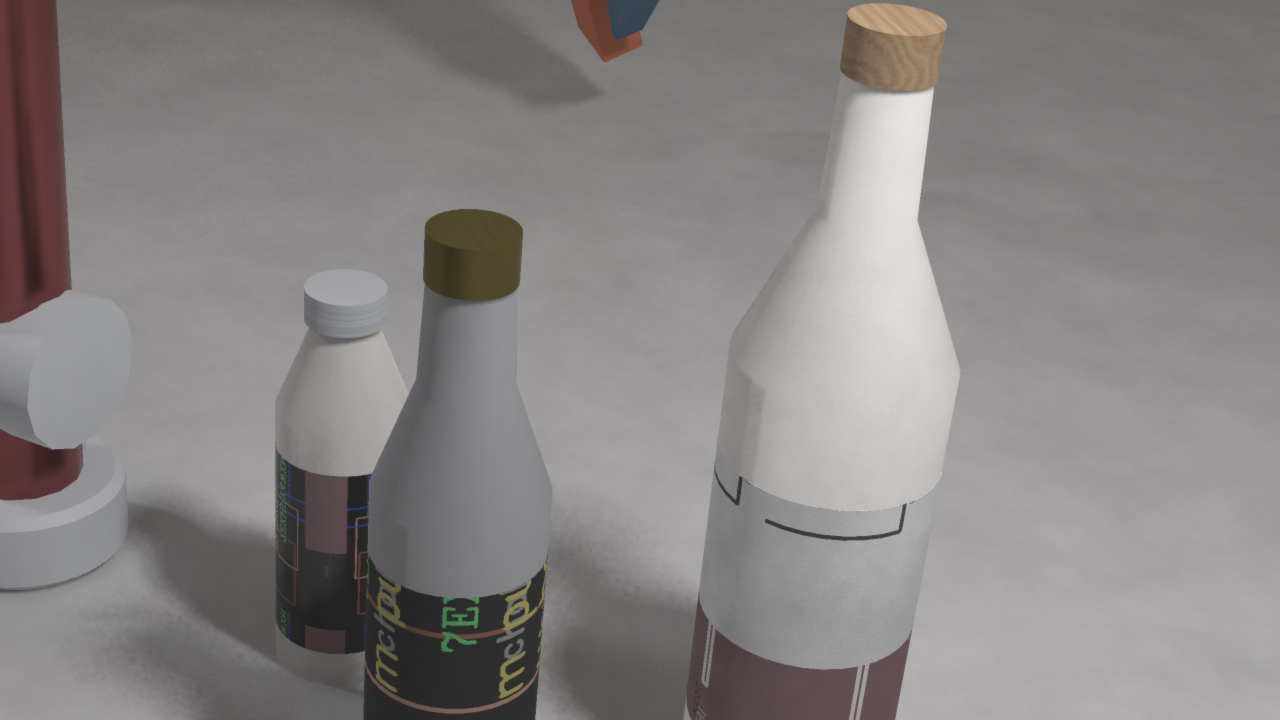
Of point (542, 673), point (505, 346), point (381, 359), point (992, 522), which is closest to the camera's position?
point (505, 346)

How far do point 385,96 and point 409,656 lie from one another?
0.75 meters

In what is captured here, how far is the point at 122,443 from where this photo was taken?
893mm

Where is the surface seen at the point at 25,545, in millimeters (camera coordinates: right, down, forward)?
(-248, 75, 773)

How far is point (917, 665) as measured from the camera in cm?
79.5

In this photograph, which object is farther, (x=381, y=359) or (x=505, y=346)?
(x=381, y=359)

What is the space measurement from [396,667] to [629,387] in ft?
1.21

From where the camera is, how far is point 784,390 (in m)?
0.60

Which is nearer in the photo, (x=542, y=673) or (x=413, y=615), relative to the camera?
(x=413, y=615)

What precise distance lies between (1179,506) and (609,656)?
0.31 m

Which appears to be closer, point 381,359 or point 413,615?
point 413,615

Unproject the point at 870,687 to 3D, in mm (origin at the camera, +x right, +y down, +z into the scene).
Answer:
(79, 112, 655)

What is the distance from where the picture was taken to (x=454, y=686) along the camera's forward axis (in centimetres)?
63.0

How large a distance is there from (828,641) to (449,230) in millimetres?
188

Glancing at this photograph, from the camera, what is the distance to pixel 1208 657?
818 millimetres

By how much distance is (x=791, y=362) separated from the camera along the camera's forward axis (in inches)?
23.67

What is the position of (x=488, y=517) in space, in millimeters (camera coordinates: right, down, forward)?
(-48, 50, 603)

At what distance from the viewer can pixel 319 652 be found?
74.4 cm

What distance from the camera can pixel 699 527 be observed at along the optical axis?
87.2cm

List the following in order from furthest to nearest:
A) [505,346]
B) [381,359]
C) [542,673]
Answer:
1. [542,673]
2. [381,359]
3. [505,346]

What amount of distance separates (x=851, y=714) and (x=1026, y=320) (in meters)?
0.48

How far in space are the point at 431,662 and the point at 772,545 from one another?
0.12m

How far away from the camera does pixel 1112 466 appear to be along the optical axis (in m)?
0.95
